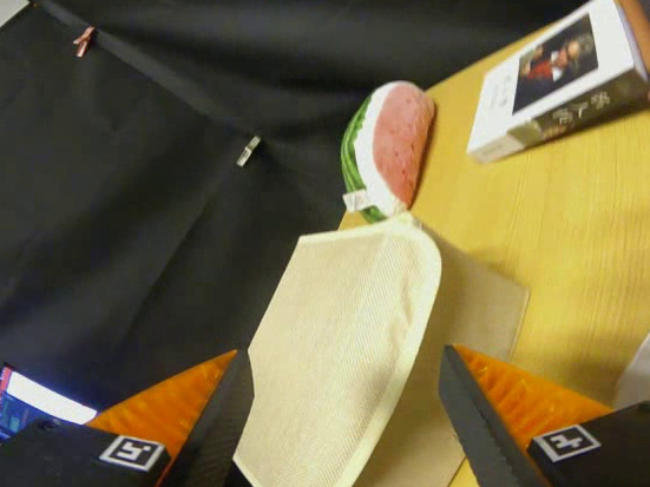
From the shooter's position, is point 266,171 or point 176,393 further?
point 266,171

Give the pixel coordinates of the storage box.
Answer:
(348, 360)

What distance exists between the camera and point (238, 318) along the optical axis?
43.20 inches

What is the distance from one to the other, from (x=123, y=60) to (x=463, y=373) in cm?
132.8

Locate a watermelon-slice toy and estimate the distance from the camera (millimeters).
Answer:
(389, 147), 577 millimeters

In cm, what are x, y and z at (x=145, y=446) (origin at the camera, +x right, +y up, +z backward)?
(-4.3, -5.7, -7.3)

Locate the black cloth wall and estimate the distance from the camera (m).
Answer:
(77, 206), 0.953 m

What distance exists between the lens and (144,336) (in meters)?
0.997

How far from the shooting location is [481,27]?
588 mm

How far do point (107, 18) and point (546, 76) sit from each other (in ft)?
3.997

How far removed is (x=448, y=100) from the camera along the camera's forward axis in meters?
0.693

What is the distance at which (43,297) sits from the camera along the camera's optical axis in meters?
0.897

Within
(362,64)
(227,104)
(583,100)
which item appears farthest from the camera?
(227,104)

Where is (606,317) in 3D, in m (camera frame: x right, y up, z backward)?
(0.226, -0.079, -0.250)

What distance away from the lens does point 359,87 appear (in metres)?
0.874

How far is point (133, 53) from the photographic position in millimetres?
957

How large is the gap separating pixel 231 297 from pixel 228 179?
40.0 centimetres

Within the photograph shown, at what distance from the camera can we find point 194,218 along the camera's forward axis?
3.541ft

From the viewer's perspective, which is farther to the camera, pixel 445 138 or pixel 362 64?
pixel 362 64

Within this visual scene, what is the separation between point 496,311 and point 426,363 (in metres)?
0.085
